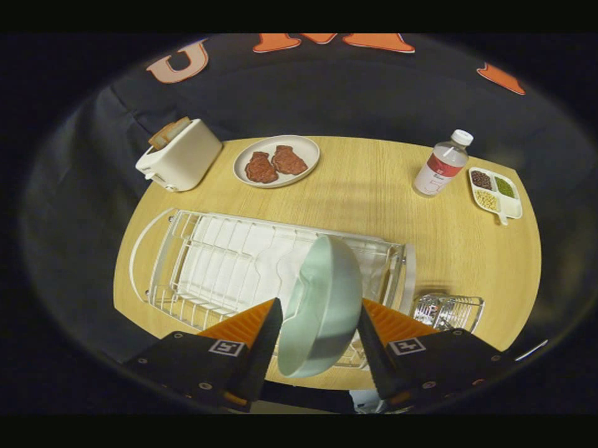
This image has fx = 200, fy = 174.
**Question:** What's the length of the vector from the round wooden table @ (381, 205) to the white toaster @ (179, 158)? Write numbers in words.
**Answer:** Forty-six centimetres.

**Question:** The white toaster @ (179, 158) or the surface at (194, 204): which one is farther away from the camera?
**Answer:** The surface at (194, 204).

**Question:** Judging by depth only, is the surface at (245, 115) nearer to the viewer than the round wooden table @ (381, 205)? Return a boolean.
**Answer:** False

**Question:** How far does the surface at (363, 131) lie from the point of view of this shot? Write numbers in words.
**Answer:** Forty-nine centimetres.

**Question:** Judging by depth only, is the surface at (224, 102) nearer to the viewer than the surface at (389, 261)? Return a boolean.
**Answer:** False

